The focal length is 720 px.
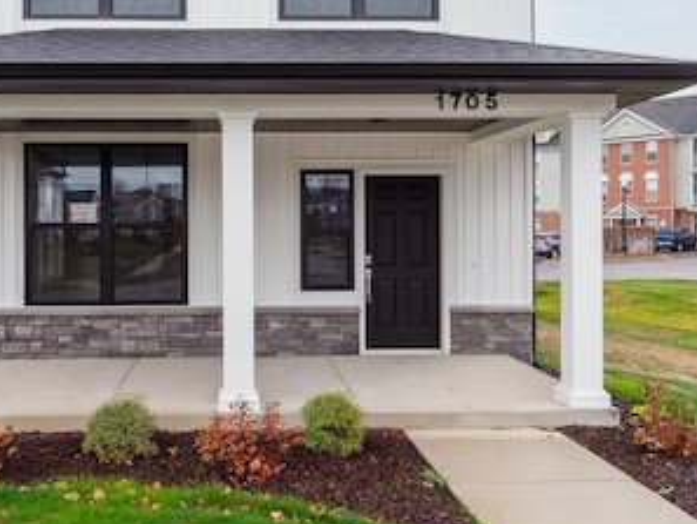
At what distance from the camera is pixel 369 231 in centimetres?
887

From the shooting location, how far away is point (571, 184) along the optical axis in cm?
700

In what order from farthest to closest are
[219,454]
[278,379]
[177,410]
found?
[278,379], [177,410], [219,454]

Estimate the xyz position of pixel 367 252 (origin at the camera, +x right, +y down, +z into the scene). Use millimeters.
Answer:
(182, -144, 8872)

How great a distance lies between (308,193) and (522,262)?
270cm

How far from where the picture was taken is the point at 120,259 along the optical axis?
841 cm

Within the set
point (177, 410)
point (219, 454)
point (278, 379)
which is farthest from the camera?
point (278, 379)

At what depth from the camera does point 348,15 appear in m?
8.48

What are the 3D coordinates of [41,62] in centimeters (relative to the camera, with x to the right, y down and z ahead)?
(-254, -165, 553)

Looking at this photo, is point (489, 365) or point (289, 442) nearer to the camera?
point (289, 442)

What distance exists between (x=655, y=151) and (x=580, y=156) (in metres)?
53.2

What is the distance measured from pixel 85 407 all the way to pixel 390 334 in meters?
3.93

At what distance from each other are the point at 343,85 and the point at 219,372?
3484 millimetres

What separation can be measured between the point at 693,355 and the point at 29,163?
9656 millimetres

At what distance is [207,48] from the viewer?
21.6ft

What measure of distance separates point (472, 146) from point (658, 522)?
480 cm

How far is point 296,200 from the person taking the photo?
28.4 ft

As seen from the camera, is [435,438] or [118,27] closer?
[435,438]

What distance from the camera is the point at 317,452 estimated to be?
5.85m

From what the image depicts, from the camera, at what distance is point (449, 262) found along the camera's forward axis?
900 cm

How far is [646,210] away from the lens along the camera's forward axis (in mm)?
56085

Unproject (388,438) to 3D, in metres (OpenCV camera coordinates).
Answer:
(0.29, 1.45, 6.41)

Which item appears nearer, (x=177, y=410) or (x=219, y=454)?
(x=219, y=454)
